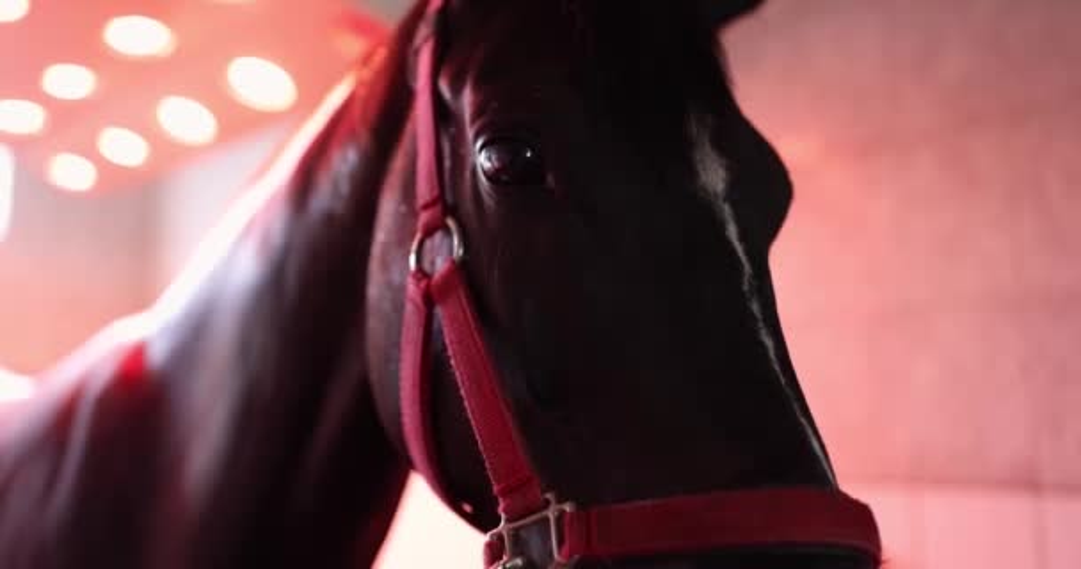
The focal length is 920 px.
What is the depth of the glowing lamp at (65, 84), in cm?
160.0
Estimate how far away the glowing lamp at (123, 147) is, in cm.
201.6
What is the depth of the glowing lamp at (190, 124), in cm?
191.7
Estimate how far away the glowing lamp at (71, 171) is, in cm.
214.7
